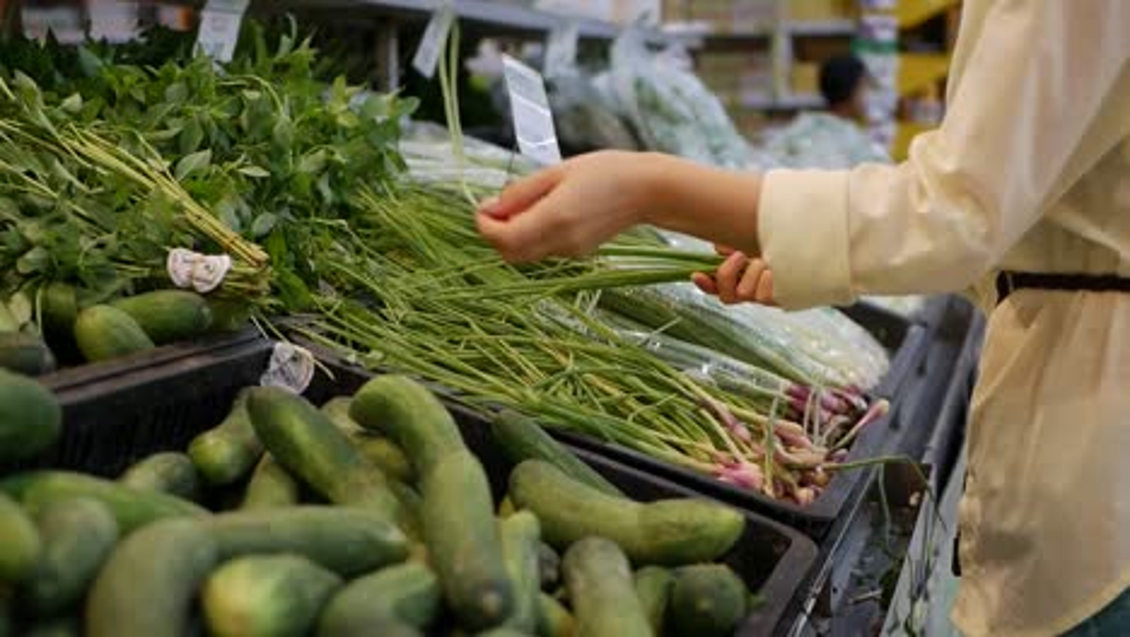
Measured along its longest side, the larger of the cucumber at (624, 519) and the price tag at (529, 112) is the cucumber.
The width of the white shirt cuff at (807, 237) is 0.07 metres.
For the price tag at (529, 112) versus the cucumber at (624, 519), closer to the camera is the cucumber.
The price tag at (529, 112) and the cucumber at (624, 519) sit about 0.61 metres from each other.
